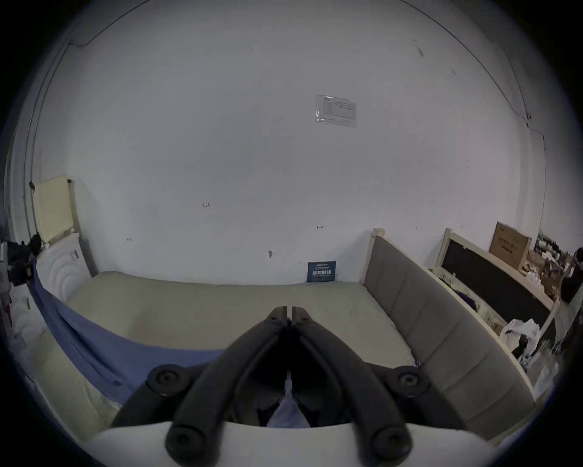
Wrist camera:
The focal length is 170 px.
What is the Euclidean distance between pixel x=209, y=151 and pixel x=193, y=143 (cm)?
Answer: That's roughly 9.8 cm.
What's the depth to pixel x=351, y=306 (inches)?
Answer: Around 30.9 in.
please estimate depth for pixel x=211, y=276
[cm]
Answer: Pixel x=211, y=276 sits about 95.7 cm away.
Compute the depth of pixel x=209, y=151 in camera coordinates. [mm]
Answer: Around 726 mm.
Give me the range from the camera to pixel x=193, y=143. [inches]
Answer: I'd say 27.5 in.
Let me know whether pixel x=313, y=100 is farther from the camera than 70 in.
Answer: Nope.
